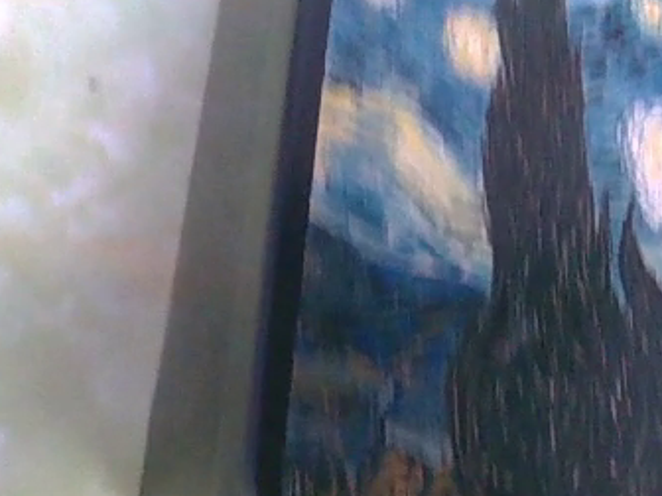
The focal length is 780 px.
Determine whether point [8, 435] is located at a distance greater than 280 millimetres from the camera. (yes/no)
No.
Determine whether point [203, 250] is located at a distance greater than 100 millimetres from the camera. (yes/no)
Yes.
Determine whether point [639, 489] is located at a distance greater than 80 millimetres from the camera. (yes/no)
Yes.
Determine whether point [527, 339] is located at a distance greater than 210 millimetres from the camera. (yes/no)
No.
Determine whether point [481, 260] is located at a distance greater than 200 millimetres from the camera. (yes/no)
No.
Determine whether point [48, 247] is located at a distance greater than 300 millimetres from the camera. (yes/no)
No.
